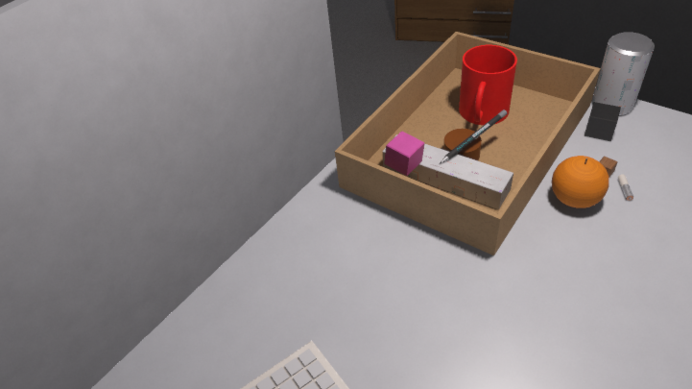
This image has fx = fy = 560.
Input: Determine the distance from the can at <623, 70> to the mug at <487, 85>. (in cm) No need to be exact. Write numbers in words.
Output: twenty-one centimetres
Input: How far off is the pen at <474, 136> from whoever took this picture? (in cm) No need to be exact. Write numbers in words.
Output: eighty-five centimetres
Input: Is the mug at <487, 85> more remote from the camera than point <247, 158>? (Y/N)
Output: N
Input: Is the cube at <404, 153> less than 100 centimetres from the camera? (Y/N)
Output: Y
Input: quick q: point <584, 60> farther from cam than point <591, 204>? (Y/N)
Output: Y
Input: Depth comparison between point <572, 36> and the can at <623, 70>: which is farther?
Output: point <572, 36>
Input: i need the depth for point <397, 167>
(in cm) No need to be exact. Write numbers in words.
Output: eighty-two centimetres
